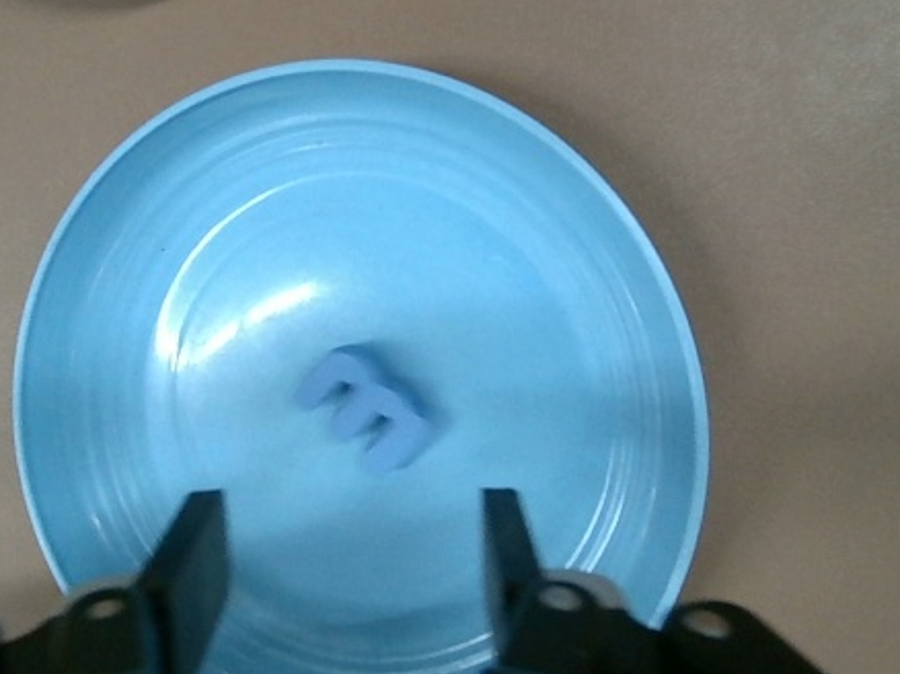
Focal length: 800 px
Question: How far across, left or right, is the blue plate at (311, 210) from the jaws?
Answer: left 0.016 metres

